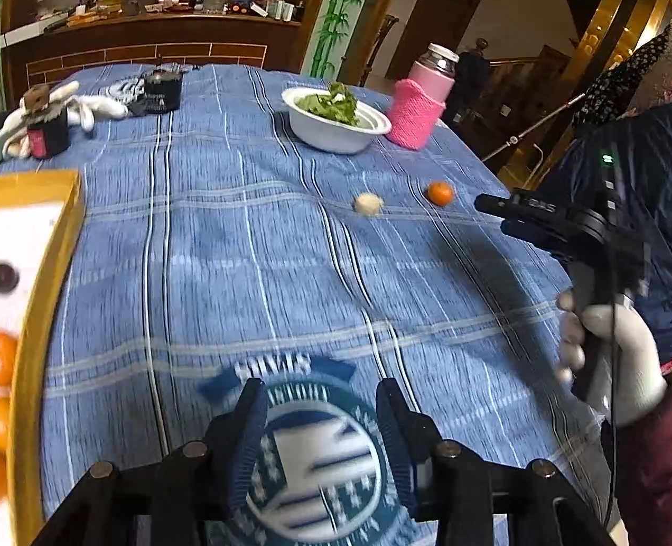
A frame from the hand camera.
Less than 20 inches between the lens and pixel (218,268)?
Yes
What's the range from the camera to pixel (189,304), in inches? Round it. Spell it out.
Eight inches
Does the camera see pixel (532,434) from a shorter distance than pixel (383,80)?
Yes
Is distance camera to pixel (246,242) smaller than 20 inches?
Yes
What is the distance between pixel (294,320) and pixel (532,434), measured point to point, in inches? Round it. Spell it out.
Nine inches
distance from camera to pixel (294,320), in inches? Round it. Spell it out.
Nine inches
Camera-to-pixel (485,422) range, in inches? Round it. Spell it out.
Eight inches
